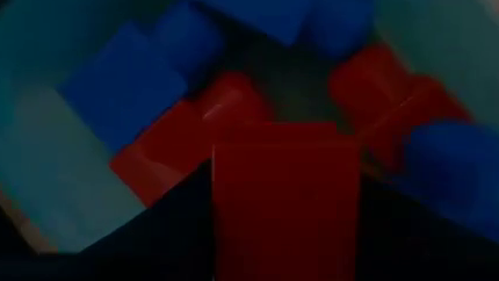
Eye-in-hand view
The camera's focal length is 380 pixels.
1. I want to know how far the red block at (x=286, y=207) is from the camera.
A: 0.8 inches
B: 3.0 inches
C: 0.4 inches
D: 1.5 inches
B
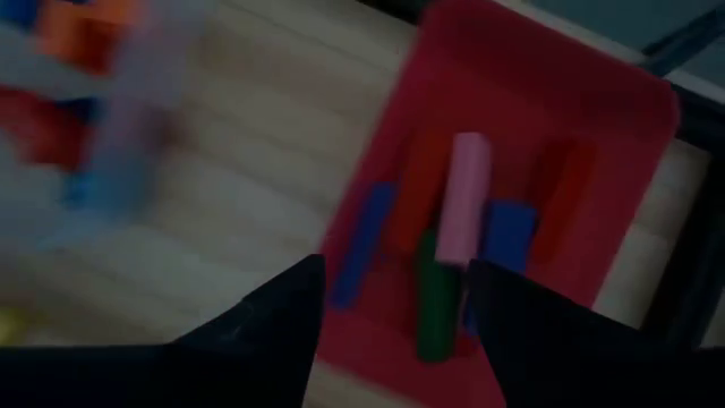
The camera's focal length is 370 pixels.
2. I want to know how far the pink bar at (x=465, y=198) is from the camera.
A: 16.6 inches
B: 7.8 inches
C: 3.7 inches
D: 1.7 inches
B
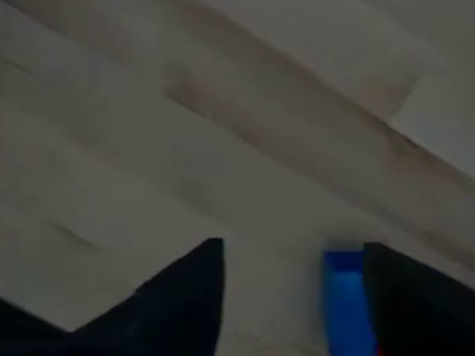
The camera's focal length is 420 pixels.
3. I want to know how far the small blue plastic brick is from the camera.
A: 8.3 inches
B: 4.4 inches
A
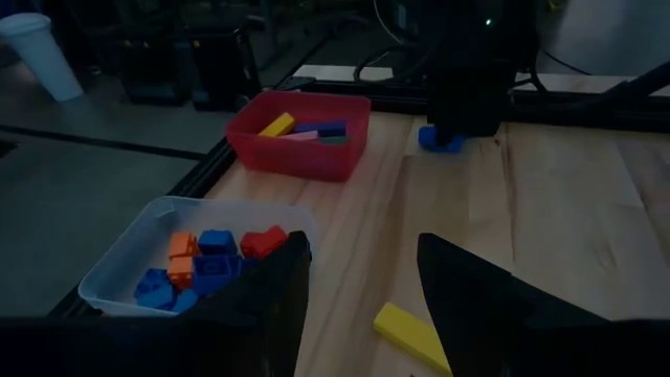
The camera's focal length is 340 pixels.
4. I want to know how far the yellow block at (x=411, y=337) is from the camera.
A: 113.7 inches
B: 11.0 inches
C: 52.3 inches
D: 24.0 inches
B
